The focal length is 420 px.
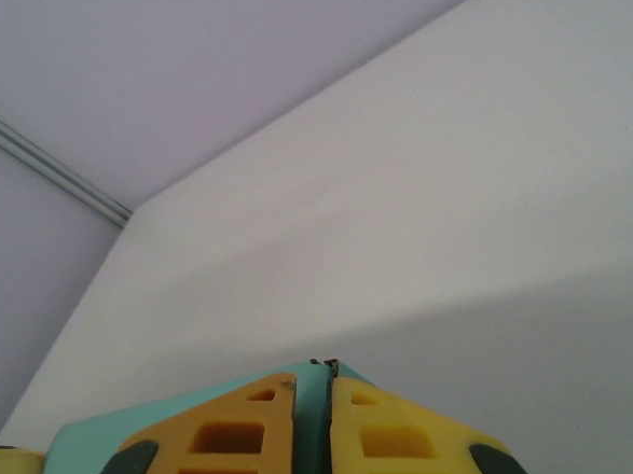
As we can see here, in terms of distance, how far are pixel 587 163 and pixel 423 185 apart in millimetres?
90

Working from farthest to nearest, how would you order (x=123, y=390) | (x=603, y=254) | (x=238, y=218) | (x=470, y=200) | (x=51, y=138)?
(x=51, y=138) → (x=238, y=218) → (x=123, y=390) → (x=470, y=200) → (x=603, y=254)

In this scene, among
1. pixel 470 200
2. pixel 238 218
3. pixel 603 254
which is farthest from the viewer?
pixel 238 218

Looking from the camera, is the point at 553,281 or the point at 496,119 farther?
the point at 496,119

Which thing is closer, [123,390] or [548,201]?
[548,201]

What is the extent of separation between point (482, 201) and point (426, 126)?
0.313ft

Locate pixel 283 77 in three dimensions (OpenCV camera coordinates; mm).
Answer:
(-42, -199, 526)

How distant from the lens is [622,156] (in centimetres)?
18.5

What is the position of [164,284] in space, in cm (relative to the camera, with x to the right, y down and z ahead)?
(-15.9, 5.0, 43.9)

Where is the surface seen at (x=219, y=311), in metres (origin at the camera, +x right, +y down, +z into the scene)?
(-0.077, 0.060, 0.334)

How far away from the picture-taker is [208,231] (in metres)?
0.45

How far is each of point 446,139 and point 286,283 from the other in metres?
0.14

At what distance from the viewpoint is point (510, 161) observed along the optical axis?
0.23 meters

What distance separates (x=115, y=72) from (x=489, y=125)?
508 millimetres

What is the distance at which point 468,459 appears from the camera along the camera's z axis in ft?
0.20

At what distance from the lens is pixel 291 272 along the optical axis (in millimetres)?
301

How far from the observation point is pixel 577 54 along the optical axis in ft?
0.79

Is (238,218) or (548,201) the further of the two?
(238,218)

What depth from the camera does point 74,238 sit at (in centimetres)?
73.1

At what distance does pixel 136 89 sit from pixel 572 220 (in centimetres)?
57.0

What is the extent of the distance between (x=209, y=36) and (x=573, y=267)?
0.47 m

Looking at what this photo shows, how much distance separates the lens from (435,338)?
193 mm

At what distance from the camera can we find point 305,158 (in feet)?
1.29
